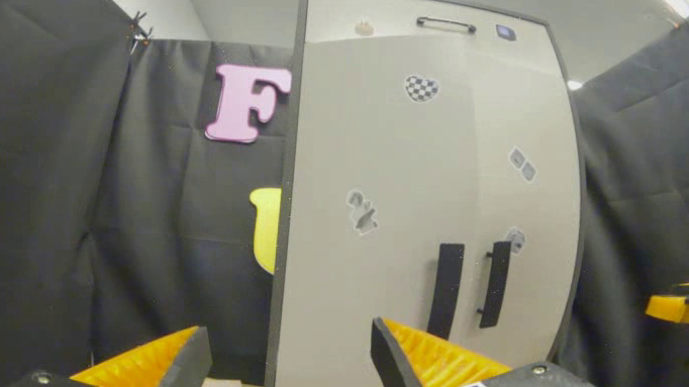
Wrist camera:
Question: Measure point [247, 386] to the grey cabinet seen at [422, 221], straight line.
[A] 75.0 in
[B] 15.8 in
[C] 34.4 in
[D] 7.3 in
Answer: C

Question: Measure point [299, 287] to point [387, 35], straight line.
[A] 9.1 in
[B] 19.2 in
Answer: B

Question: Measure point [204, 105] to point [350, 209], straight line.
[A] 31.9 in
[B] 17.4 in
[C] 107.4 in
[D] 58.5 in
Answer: A

